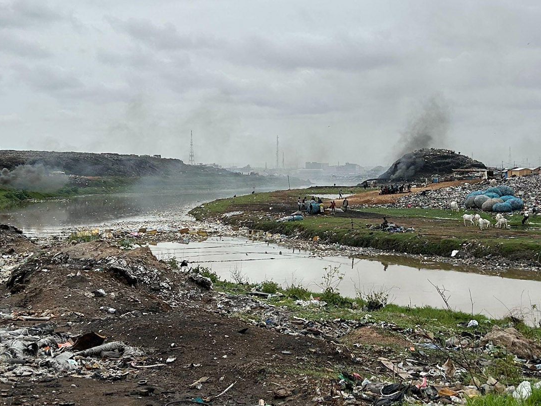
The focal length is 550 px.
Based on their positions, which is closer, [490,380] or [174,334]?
[490,380]

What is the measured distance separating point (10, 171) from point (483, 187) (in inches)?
2463

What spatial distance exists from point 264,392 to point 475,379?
2455 millimetres

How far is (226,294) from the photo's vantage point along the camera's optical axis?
13147 millimetres

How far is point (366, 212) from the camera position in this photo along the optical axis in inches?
1362

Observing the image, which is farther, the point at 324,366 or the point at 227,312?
the point at 227,312

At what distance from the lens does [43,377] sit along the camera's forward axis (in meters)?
6.45

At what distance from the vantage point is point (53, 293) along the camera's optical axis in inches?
416

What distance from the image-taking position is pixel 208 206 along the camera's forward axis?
1810 inches

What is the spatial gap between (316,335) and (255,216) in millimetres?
25053

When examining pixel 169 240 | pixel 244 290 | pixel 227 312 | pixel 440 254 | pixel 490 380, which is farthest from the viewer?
pixel 169 240

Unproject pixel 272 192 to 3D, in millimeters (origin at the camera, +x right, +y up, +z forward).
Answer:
(254, 1196, 63907)

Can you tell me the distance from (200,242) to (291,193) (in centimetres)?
3654

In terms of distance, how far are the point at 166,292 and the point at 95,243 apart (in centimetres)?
336

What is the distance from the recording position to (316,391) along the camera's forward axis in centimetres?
597

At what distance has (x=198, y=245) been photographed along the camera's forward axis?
24840 mm

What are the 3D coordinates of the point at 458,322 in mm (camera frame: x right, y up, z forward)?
(3701, -2360, 10880)

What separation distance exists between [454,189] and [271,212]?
51.6 feet

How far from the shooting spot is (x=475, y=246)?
2033 cm

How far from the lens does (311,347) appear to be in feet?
25.8

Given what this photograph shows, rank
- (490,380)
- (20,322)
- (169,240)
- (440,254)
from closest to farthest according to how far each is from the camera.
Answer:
1. (490,380)
2. (20,322)
3. (440,254)
4. (169,240)

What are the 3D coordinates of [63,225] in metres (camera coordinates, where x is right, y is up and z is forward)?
(-13.07, -1.41, 34.15)

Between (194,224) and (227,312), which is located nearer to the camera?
(227,312)
